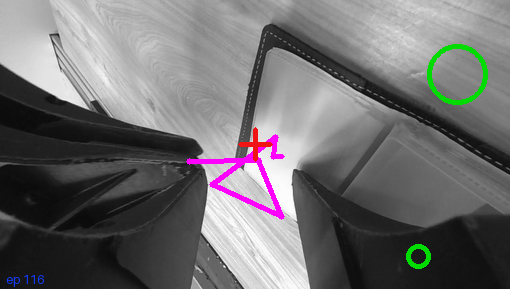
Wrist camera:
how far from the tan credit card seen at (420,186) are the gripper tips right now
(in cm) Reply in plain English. Straight-line range from the fingertips to the tan credit card seen at (420,186): 8.8 cm.
